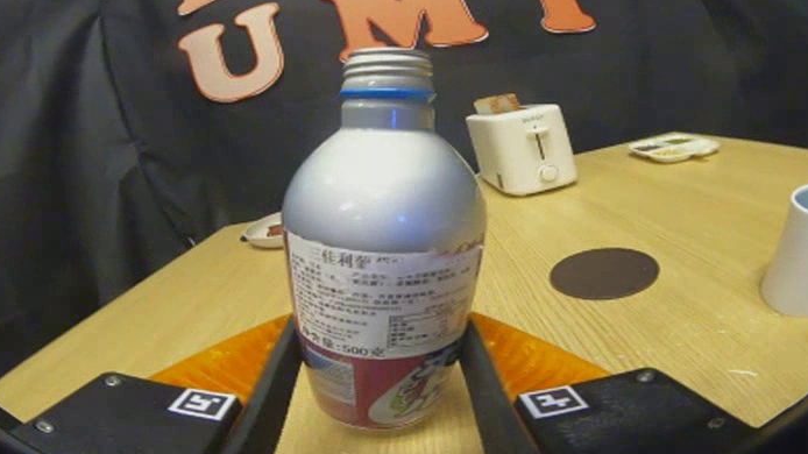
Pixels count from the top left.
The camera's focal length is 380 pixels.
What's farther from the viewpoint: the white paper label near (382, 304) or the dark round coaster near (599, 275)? The dark round coaster
